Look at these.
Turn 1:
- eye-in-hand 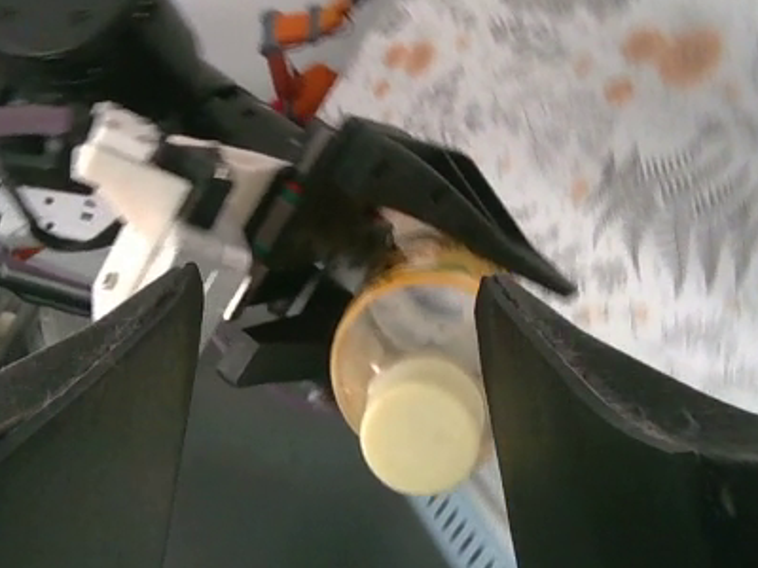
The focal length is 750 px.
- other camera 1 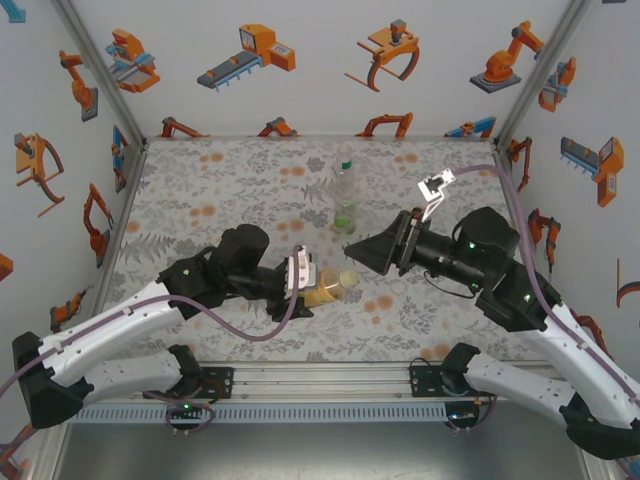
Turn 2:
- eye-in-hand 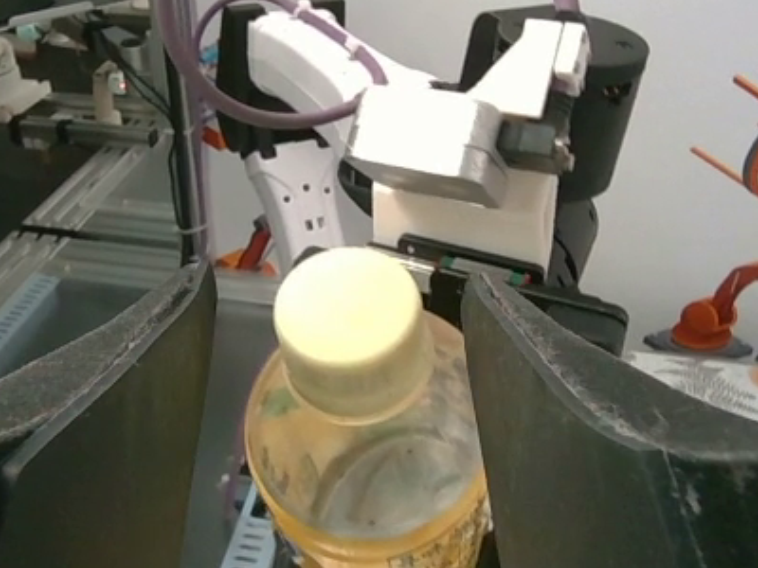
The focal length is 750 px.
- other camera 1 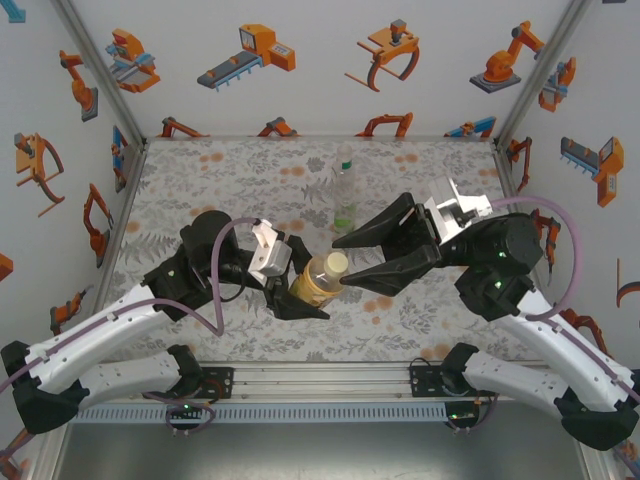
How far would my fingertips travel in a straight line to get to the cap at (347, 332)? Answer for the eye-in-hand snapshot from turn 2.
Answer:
0.012 meters
